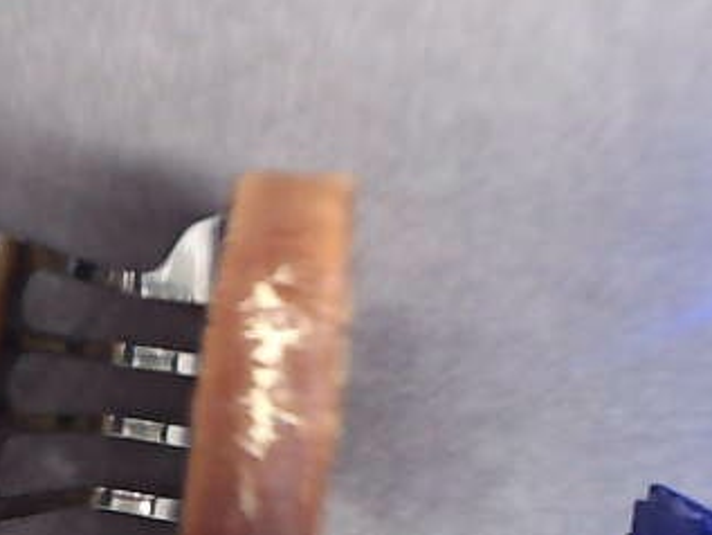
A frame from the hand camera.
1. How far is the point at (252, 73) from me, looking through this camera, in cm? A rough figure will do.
About 28 cm from the camera.
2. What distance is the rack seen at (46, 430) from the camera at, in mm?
That's 270 mm.
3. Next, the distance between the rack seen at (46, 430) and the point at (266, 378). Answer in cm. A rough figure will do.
Close to 17 cm.
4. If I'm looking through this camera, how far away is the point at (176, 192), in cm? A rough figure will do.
Approximately 28 cm.
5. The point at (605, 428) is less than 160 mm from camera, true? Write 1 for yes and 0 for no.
0
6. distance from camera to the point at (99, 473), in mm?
It's roughly 268 mm from the lens.
